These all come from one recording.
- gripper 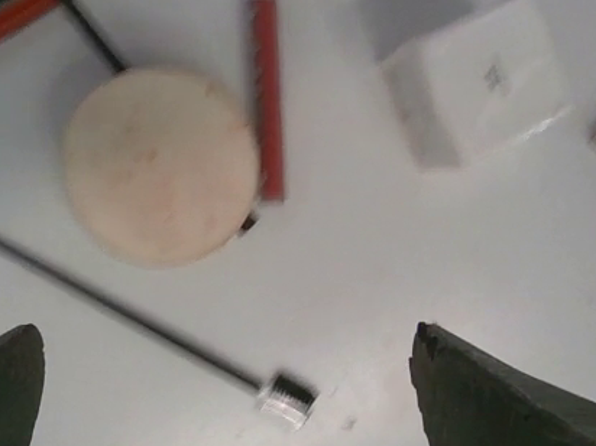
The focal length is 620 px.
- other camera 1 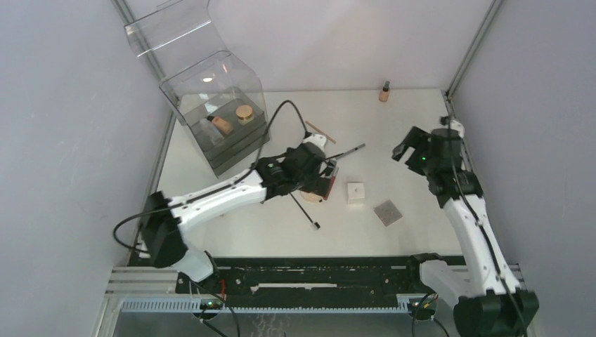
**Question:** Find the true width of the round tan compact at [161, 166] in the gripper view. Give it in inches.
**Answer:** 3.4

